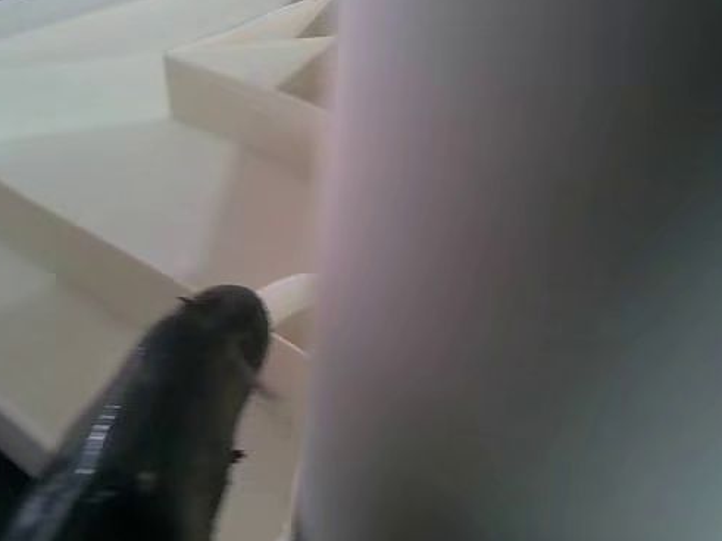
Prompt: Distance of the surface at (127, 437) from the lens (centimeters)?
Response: 6.2 centimeters

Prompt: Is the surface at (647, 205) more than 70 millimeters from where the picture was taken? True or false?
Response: false

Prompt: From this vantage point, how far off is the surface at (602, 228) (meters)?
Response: 0.052 meters

